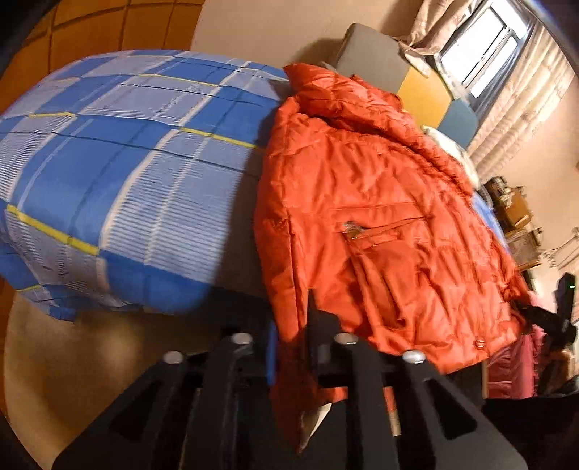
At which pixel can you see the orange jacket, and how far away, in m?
(380, 231), 0.175 m

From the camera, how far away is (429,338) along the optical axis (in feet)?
0.421

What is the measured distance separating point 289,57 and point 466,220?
57.05 inches

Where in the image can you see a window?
(477, 58)

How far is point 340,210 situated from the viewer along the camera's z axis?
0.569 feet

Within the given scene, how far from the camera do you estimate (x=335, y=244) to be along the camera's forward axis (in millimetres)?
151

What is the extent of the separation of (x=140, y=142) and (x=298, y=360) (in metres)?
0.211

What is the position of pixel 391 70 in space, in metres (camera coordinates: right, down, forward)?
(0.551, -0.942, 0.850)

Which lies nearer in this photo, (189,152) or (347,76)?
(189,152)

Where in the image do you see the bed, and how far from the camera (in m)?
[119,180], 0.128 m

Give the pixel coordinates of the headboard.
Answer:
(372, 54)

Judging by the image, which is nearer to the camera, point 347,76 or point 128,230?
point 128,230

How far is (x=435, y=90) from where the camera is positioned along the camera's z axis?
0.897m

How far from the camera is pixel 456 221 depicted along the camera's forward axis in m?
0.235

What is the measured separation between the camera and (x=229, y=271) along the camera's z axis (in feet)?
0.422

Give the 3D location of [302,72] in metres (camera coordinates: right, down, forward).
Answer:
(0.020, -0.259, 0.266)

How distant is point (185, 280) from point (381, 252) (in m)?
0.138

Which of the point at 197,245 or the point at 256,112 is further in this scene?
the point at 256,112

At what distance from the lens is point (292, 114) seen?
0.762 ft

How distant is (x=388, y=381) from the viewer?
62 millimetres

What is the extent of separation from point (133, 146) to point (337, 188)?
0.614 ft
